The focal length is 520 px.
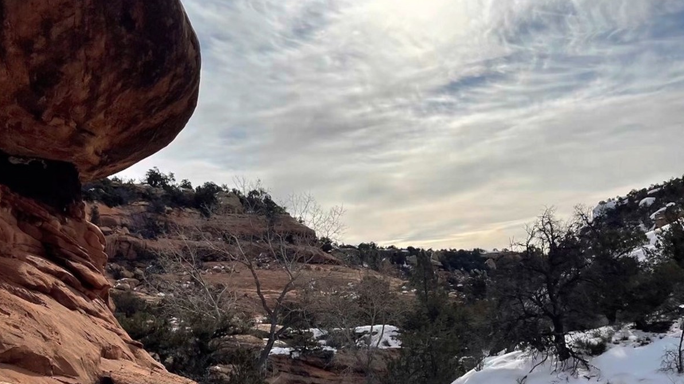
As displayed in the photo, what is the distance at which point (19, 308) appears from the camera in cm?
393

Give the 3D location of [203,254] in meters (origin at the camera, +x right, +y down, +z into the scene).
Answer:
(-9.35, 4.20, 34.60)

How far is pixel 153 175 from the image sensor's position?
48.1 meters

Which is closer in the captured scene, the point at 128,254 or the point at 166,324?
the point at 166,324

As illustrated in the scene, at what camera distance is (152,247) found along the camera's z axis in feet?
111

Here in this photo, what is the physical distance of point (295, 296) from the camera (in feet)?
93.4

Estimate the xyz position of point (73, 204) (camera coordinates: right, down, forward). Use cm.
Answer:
(-325, 16, 616)

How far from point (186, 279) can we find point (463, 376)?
19.1 m

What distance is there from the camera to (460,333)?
23443mm

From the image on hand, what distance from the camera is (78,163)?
19.6ft

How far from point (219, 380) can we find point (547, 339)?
9368 mm

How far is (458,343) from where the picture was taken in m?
19.9

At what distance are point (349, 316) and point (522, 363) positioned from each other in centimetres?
840

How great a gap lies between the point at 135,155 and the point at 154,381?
2.98m

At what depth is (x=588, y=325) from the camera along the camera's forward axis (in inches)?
648

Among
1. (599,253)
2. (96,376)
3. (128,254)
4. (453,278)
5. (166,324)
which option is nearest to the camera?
(96,376)

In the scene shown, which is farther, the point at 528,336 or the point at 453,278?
the point at 453,278

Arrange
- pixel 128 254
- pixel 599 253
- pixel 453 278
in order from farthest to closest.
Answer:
pixel 453 278 → pixel 128 254 → pixel 599 253

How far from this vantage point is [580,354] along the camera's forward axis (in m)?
14.5

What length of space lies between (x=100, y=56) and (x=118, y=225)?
3488cm

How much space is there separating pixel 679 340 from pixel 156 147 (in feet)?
46.3

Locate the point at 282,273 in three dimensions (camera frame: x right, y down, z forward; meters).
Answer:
(-3.75, 5.14, 32.45)

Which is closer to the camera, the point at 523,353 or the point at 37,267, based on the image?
the point at 37,267
